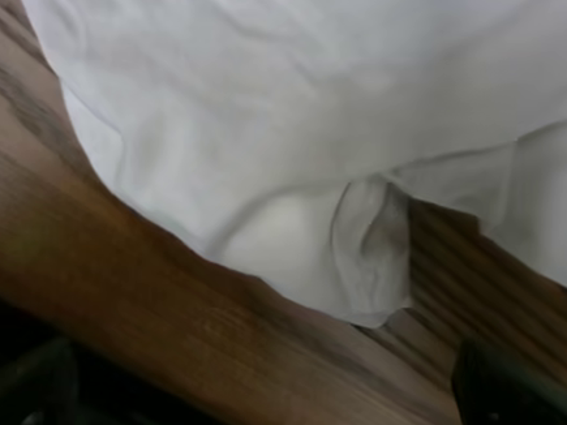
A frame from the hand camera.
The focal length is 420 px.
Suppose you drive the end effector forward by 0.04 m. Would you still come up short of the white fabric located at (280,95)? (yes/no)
Yes.
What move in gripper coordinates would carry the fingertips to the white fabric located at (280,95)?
Right by 0.005 m; up by 0.043 m; forward by 0.081 m.
